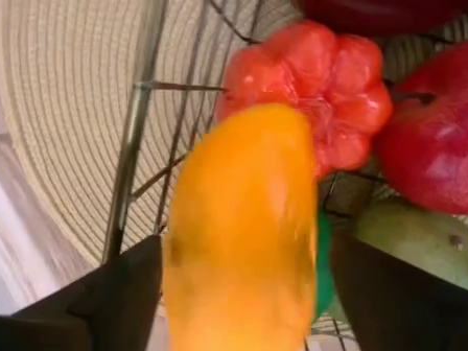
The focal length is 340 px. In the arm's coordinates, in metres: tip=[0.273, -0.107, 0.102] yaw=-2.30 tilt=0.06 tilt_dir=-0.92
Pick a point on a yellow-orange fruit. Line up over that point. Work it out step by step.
Yellow-orange fruit: pixel (236, 303)
Going straight down, the gripper lands at: (245, 250)
Offset right in the picture ~ -0.003 m
Offset up in the picture ~ -0.016 m
Picture right, in the arm's axes = (cos(yaw), sin(yaw)) = (cos(-2.30), sin(-2.30)) = (-0.666, -0.746)
Picture up, in the arm's axes = (-sin(yaw), cos(yaw)) = (0.746, -0.666)
Move = offset right * picture right + offset up * picture up = -0.003 * (-0.666, -0.746) + (-0.016) * (0.746, -0.666) = (-0.010, 0.013) m
Goal = tip + move = (0.273, -0.107) + (-0.010, 0.013) = (0.263, -0.094) m
Length of the move = sqrt((-0.010)**2 + 0.013**2) = 0.016 m
Lined up before moving (within 0.02 m)? 0.016 < 0.02, so yes
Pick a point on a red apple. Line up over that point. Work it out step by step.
Red apple: pixel (462, 125)
Going straight down, the gripper lands at: (245, 250)
Offset right in the picture ~ 0.095 m
Offset up in the picture ~ 0.035 m
Picture right, in the arm's axes = (cos(yaw), sin(yaw)) = (cos(-2.30), sin(-2.30)) = (-0.666, -0.746)
Picture up, in the arm's axes = (-sin(yaw), cos(yaw)) = (0.746, -0.666)
Move = offset right * picture right + offset up * picture up = 0.095 * (-0.666, -0.746) + 0.035 * (0.746, -0.666) = (-0.037, -0.094) m
Goal = tip + move = (0.273, -0.107) + (-0.037, -0.094) = (0.236, -0.201) m
Length of the move = sqrt((-0.037)**2 + (-0.094)**2) = 0.101 m
Lined up before moving (within 0.02 m)? 0.101 >= 0.02, so no
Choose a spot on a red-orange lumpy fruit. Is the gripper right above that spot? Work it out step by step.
Red-orange lumpy fruit: pixel (316, 78)
Going straight down, the gripper lands at: (245, 250)
Offset right in the picture ~ 0.033 m
Offset up in the picture ~ 0.054 m
Picture right, in the arm's axes = (cos(yaw), sin(yaw)) = (cos(-2.30), sin(-2.30)) = (-0.666, -0.746)
Picture up, in the arm's axes = (-sin(yaw), cos(yaw)) = (0.746, -0.666)
Move = offset right * picture right + offset up * picture up = 0.033 * (-0.666, -0.746) + 0.054 * (0.746, -0.666) = (0.018, -0.061) m
Goal = tip + move = (0.273, -0.107) + (0.018, -0.061) = (0.291, -0.168) m
Length of the move = sqrt(0.018**2 + (-0.061)**2) = 0.064 m
Lined up (within 0.02 m)? 0.064 >= 0.02, so no
